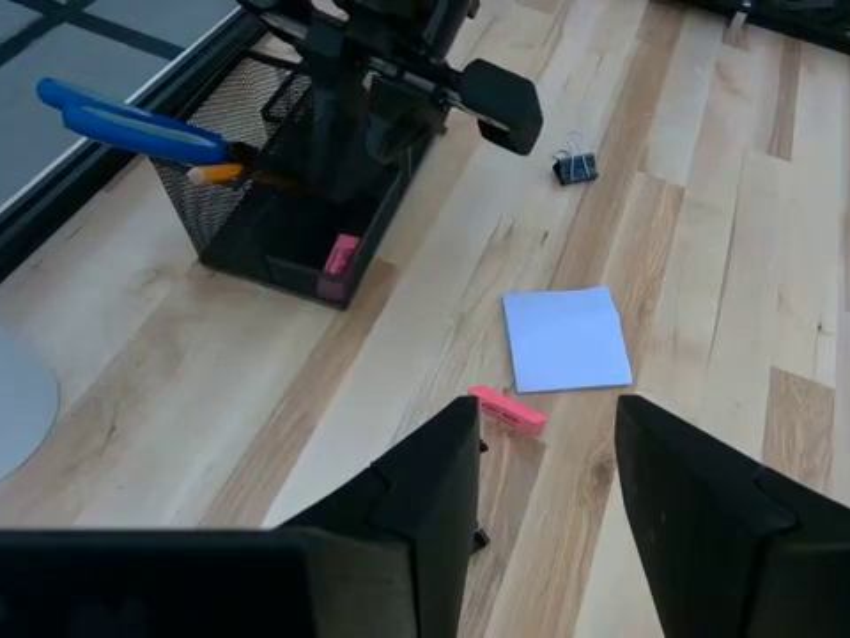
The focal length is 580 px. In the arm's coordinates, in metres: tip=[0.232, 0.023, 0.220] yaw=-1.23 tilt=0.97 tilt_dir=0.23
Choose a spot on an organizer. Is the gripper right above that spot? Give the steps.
Organizer: at (266, 229)
Spot straight below the gripper: (450, 614)
Error right in the image ~ -0.138 m
Error up in the image ~ 0.229 m
Image right, in the arm's axes = (cos(yaw), sin(yaw)) = (cos(-1.23), sin(-1.23)) = (0.334, -0.942)
Image up, in the arm's axes = (-sin(yaw), cos(yaw)) = (0.942, 0.334)
Move = error right * image right + error up * image up = -0.138 * (0.334, -0.942) + 0.229 * (0.942, 0.334) = (0.170, 0.206) m
Goal = tip + move = (0.232, 0.023) + (0.170, 0.206) = (0.402, 0.229) m
Distance to move = sqrt(0.170**2 + 0.206**2) = 0.267 m
Lined up (within 0.02 m)? 0.267 >= 0.02, so no
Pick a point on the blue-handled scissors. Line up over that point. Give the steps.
Blue-handled scissors: at (100, 117)
Spot straight below the gripper: (450, 614)
Error right in the image ~ -0.174 m
Error up in the image ~ 0.169 m
Image right, in the arm's axes = (cos(yaw), sin(yaw)) = (cos(-1.23), sin(-1.23)) = (0.334, -0.942)
Image up, in the arm's axes = (-sin(yaw), cos(yaw)) = (0.942, 0.334)
Move = error right * image right + error up * image up = -0.174 * (0.334, -0.942) + 0.169 * (0.942, 0.334) = (0.101, 0.220) m
Goal = tip + move = (0.232, 0.023) + (0.101, 0.220) = (0.333, 0.243) m
Distance to move = sqrt(0.101**2 + 0.220**2) = 0.242 m
Lined up before moving (within 0.02 m)? 0.242 >= 0.02, so no
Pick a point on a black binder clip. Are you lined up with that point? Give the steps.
Black binder clip: at (576, 167)
Spot straight below the gripper: (450, 614)
Error right in the image ~ 0.084 m
Error up in the image ~ 0.324 m
Image right, in the arm's axes = (cos(yaw), sin(yaw)) = (cos(-1.23), sin(-1.23)) = (0.334, -0.942)
Image up, in the arm's axes = (-sin(yaw), cos(yaw)) = (0.942, 0.334)
Move = error right * image right + error up * image up = 0.084 * (0.334, -0.942) + 0.324 * (0.942, 0.334) = (0.333, 0.029) m
Goal = tip + move = (0.232, 0.023) + (0.333, 0.029) = (0.565, 0.052) m
Distance to move = sqrt(0.333**2 + 0.029**2) = 0.334 m
Lined up (within 0.02 m)? 0.334 >= 0.02, so no
